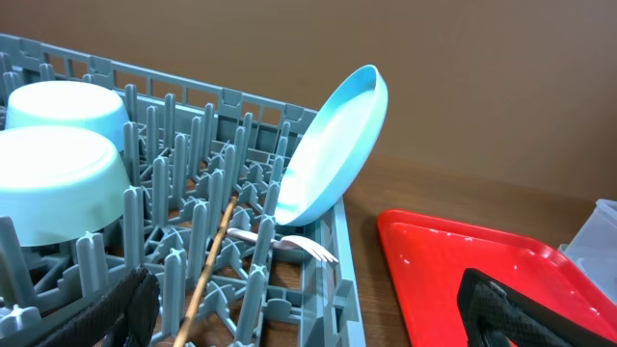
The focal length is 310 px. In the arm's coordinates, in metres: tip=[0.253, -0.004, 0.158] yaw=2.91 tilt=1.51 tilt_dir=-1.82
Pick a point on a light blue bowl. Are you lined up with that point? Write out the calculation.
Light blue bowl: at (339, 139)
Spot straight below the gripper: below the picture
Offset right in the picture: about 0.047 m
Offset up in the picture: about 0.255 m
Picture right, in the arm's axes = (cos(yaw), sin(yaw)) = (cos(2.91), sin(2.91)) = (-0.973, 0.230)
Picture up, in the arm's axes = (-sin(yaw), cos(yaw)) = (-0.230, -0.973)
Move = offset right * picture right + offset up * picture up = 0.047 * (-0.973, 0.230) + 0.255 * (-0.230, -0.973) = (-0.104, -0.237) m
Goal = tip + move = (0.253, -0.004) + (-0.104, -0.237) = (0.149, -0.241) m
Length of the move = sqrt((-0.104)^2 + (-0.237)^2) = 0.259 m
Lined up (within 0.02 m)? 0.259 >= 0.02, so no
